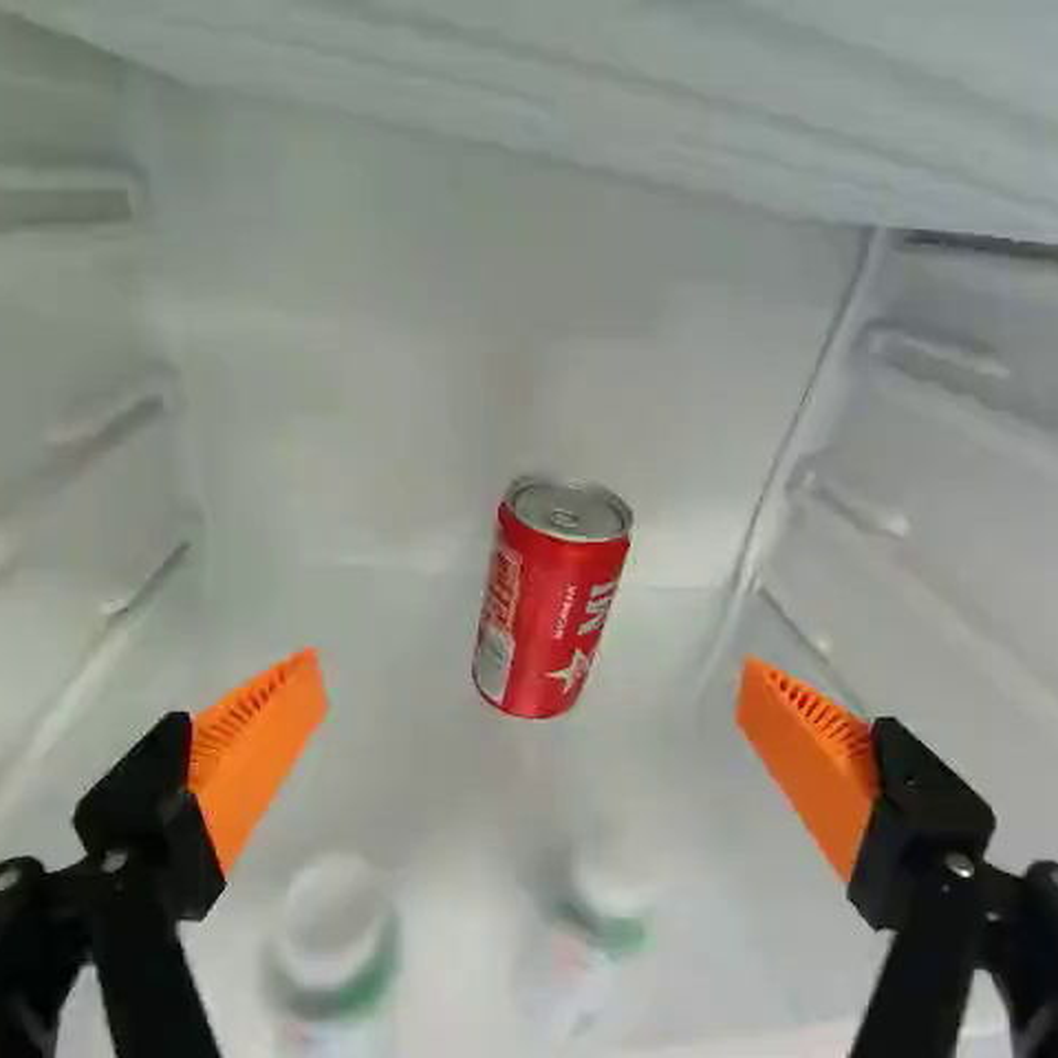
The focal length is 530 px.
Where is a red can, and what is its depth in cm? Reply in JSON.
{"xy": [563, 534], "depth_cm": 20.7}
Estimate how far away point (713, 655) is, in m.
0.420
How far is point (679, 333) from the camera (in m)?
0.309
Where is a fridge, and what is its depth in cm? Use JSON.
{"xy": [210, 303], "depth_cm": 26.2}
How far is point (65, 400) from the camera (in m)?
0.199
